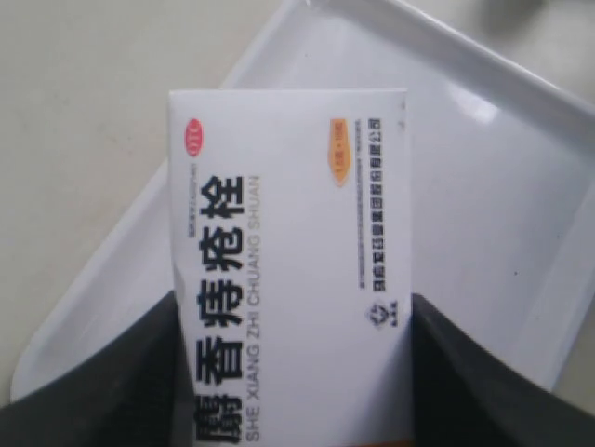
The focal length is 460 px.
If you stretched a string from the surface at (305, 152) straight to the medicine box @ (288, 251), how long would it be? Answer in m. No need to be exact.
approximately 0.02 metres
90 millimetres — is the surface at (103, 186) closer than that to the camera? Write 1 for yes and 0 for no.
0
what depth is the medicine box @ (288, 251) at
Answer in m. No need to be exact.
approximately 0.09 metres
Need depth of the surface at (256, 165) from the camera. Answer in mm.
approximately 96 millimetres
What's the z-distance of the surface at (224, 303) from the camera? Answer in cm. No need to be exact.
approximately 9 centimetres
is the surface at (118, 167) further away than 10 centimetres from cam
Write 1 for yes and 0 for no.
1
